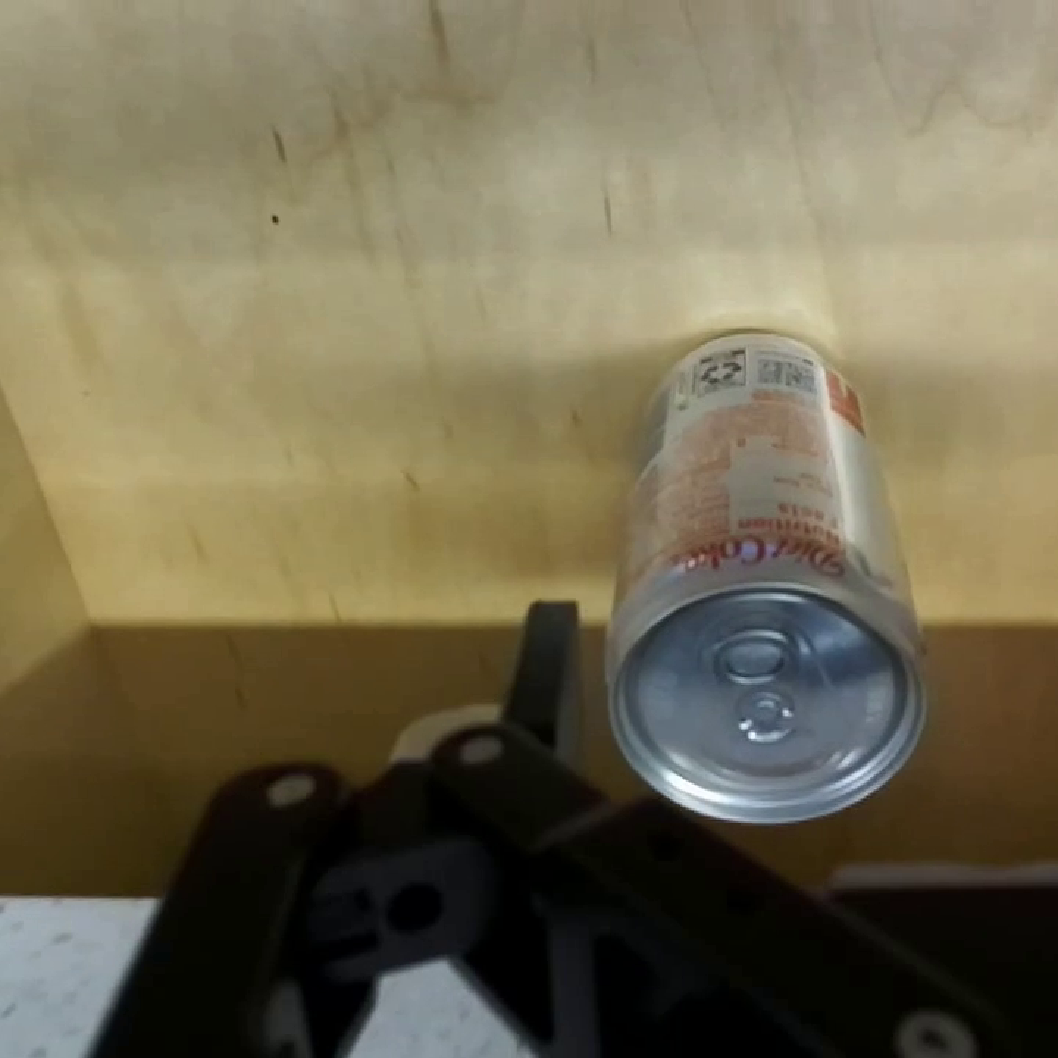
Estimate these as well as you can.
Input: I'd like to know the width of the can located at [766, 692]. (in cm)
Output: 5.1
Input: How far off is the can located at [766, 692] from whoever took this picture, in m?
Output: 0.183
